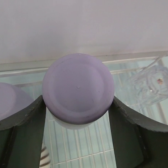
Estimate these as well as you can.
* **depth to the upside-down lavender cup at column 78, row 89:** 4.5 in.
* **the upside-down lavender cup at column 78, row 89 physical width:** 2.3 in.
